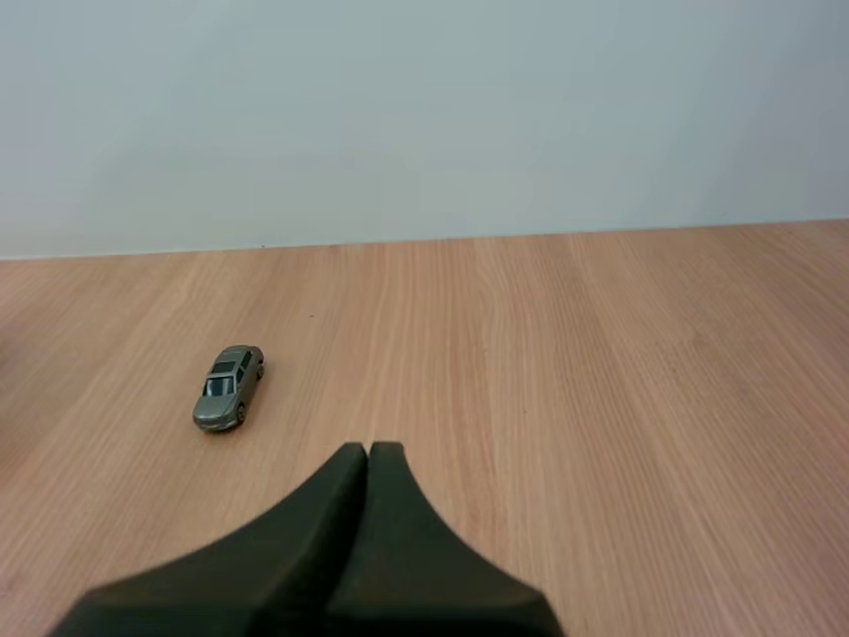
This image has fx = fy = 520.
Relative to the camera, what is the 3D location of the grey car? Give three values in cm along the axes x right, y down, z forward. (-11.6, 2.9, 31.1)
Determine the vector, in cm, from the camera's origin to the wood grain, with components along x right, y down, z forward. (10.9, 4.7, 29.5)
